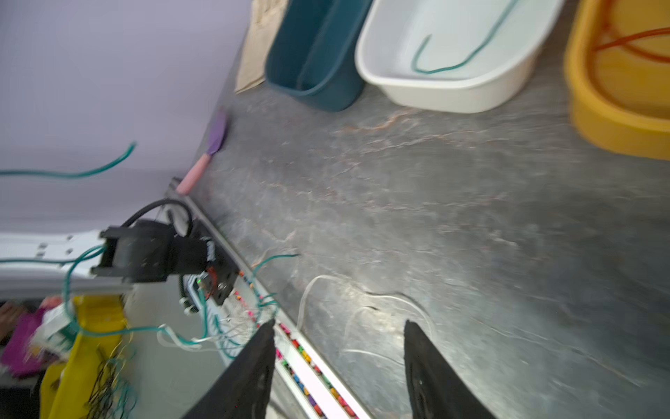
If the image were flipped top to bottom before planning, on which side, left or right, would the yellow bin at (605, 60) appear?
right

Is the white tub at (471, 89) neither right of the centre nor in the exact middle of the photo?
no

